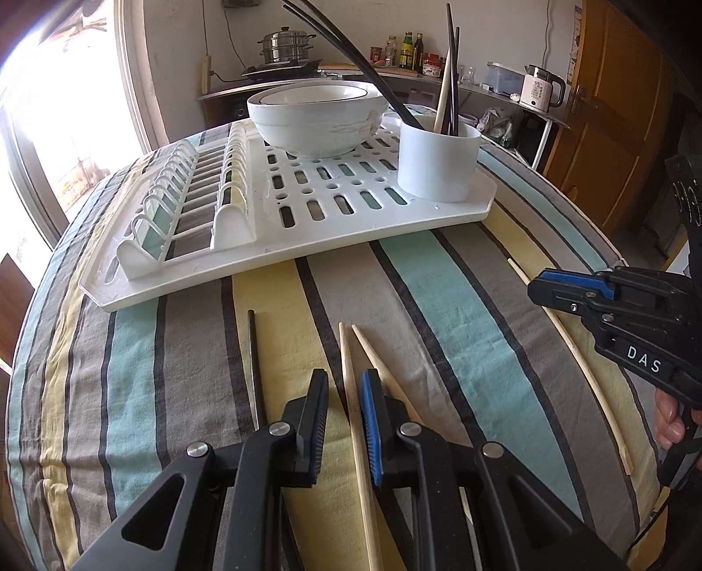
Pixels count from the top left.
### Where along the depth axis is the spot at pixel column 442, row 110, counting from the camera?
18.2 centimeters

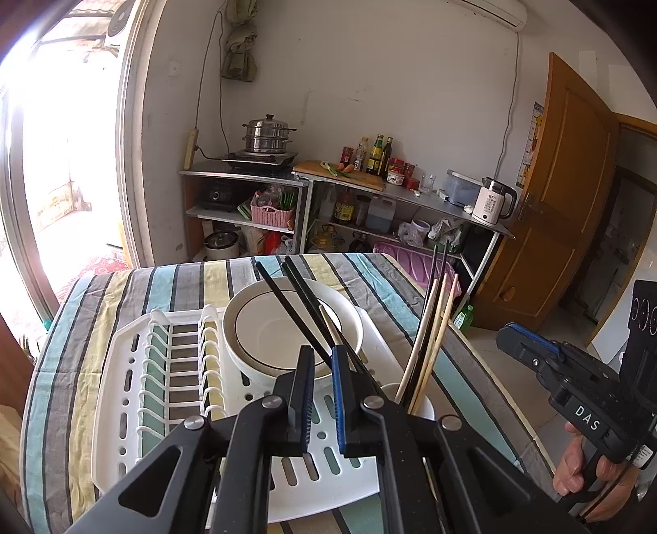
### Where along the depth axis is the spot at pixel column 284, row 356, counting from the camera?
24.3 centimeters

